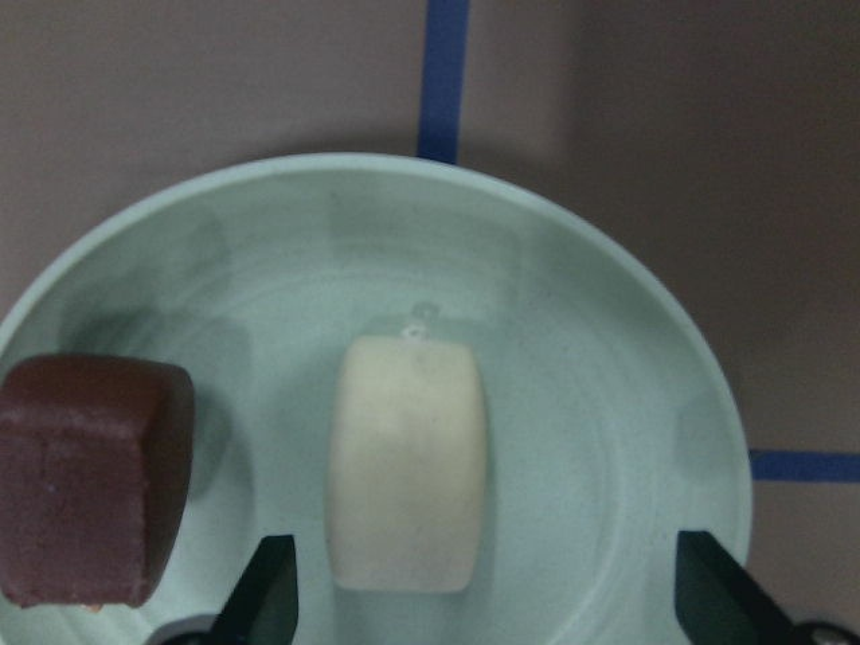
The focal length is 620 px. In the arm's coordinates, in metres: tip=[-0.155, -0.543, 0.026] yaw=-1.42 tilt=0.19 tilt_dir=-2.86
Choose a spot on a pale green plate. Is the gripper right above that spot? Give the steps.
Pale green plate: pixel (243, 276)
Going straight down, the gripper lands at: (481, 547)
Offset right in the picture ≈ -0.059 m
Offset up in the picture ≈ 0.069 m
Picture right, in the arm's axes = (cos(yaw), sin(yaw)) = (cos(-1.42), sin(-1.42)) = (0.150, -0.989)
Picture up, in the arm's axes = (-sin(yaw), cos(yaw)) = (0.989, 0.150)
Move = offset right * picture right + offset up * picture up = -0.059 * (0.150, -0.989) + 0.069 * (0.989, 0.150) = (0.059, 0.069) m
Goal = tip + move = (-0.155, -0.543) + (0.059, 0.069) = (-0.096, -0.474) m
Length of the move = sqrt(0.059^2 + 0.069^2) = 0.091 m
Lined up (within 0.02 m)? 0.091 >= 0.02, so no
